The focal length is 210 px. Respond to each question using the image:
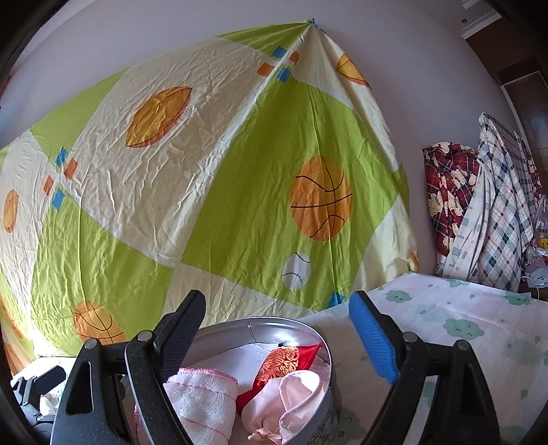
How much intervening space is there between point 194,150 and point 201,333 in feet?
1.056

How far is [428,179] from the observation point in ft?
1.518

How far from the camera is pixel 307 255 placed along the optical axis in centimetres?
40.0

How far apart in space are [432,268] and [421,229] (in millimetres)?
132

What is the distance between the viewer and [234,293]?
0.388 meters

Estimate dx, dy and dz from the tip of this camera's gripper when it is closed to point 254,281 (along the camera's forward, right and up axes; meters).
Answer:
(0.264, -0.042, -0.051)

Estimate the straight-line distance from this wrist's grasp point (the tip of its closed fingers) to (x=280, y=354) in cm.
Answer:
14.4

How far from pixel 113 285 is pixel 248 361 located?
0.288 m

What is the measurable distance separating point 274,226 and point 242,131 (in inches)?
7.43

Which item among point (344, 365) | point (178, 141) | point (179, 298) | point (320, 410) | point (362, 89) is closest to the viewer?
point (320, 410)

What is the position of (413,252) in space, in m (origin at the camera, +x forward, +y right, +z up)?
(0.406, 0.313, -0.038)

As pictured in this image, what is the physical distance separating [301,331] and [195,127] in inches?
15.31

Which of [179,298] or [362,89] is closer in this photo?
[179,298]

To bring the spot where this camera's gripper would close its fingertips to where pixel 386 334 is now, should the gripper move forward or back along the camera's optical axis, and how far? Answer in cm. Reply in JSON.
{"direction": "back", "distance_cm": 5.7}

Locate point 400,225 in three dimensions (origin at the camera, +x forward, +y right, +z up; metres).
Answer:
(0.395, 0.265, 0.023)

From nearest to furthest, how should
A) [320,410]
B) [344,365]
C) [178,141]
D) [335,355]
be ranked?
1. [320,410]
2. [344,365]
3. [335,355]
4. [178,141]

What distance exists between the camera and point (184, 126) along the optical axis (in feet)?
1.077

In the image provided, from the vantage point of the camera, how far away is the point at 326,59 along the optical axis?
1.276 feet

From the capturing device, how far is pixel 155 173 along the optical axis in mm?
321

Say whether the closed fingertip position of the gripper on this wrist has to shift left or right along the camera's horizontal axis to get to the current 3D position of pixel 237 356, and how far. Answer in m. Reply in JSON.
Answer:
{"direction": "left", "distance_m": 0.066}

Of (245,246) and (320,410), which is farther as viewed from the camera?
(245,246)

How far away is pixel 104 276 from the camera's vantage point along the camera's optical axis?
29.8 centimetres

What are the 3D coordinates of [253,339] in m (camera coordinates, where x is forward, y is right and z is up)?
(0.324, -0.038, -0.175)

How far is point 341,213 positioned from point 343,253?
0.082 m

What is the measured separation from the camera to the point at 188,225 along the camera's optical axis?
1.123 ft

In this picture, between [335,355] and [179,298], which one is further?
[179,298]

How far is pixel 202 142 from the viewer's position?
13.46 inches
